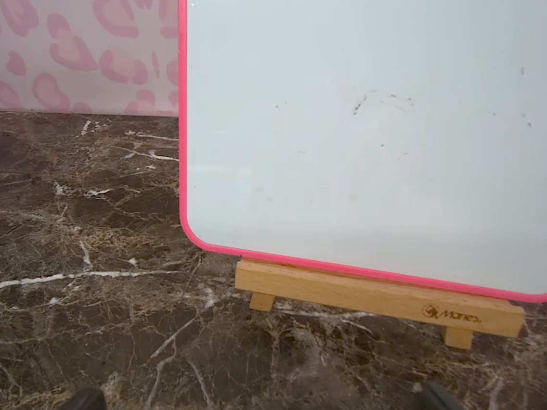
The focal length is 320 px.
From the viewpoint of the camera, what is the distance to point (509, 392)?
0.239 meters

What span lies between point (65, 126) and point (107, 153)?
10.9cm

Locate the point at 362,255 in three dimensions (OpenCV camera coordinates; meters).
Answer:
(0.064, 0.035, 0.239)

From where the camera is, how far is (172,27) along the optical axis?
1.546ft

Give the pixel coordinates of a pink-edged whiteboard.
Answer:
(420, 106)

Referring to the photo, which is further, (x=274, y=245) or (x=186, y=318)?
(x=186, y=318)

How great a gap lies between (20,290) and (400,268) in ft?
1.065

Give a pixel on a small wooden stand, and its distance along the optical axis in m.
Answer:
(375,297), 0.224 m

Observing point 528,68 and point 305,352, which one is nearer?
point 528,68

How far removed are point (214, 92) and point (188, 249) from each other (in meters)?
0.157

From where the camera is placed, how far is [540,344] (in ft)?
0.874

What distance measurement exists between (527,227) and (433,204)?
6.0 centimetres

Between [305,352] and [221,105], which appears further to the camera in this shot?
[305,352]

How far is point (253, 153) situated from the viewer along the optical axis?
0.228 meters

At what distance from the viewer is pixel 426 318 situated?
0.734 feet

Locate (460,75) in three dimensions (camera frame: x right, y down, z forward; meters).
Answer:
(0.109, -0.071, 0.202)

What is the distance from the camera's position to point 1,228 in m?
0.329

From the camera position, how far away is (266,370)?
0.240m

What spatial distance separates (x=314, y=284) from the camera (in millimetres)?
228
